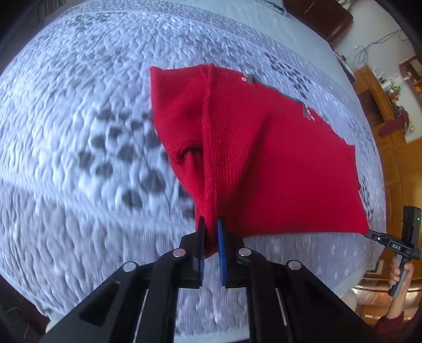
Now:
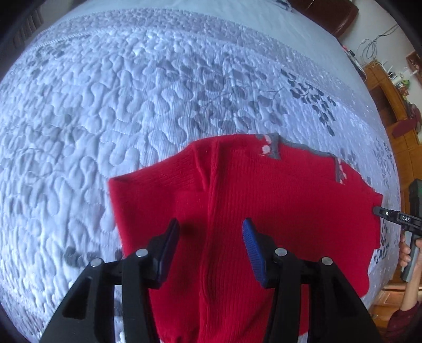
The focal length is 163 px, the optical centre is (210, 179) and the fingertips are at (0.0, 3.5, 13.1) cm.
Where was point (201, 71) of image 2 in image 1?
[207, 44]
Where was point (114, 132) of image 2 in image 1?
[152, 62]
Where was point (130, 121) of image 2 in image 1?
[163, 59]
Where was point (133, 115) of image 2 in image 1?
[165, 56]
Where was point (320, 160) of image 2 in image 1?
[288, 100]
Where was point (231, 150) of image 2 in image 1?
[220, 72]
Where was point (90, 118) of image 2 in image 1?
[135, 54]
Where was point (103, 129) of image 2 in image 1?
[145, 59]
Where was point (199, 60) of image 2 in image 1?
[206, 38]
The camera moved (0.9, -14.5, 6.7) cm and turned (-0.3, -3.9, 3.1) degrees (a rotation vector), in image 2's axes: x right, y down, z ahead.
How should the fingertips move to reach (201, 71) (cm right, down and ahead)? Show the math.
Match in image 1: (207, 44)
Lens distortion: too large to triangulate
Depth ≈ 20.3 cm
Right of the camera ≈ -1.4 cm
Down from the camera ≈ -16.0 cm
From the fingertips = (right, down, depth) − fingertips = (-1.4, -16.0, 20.3) − (0.0, 3.5, 13.1) = (-1.4, -19.5, 7.2) cm
Between the fingers? no
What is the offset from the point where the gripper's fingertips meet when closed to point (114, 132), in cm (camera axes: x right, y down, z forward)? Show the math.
Match in image 1: (152, 62)
Lens distortion: too large to triangulate
Depth ≈ 14.8 cm
Right of the camera ≈ -10.4 cm
Down from the camera ≈ -5.1 cm
From the fingertips = (right, down, depth) − fingertips = (-10.4, -5.1, 14.8) − (0.0, 3.5, 13.1) = (-10.4, -8.6, 1.7) cm
Between the fingers? no
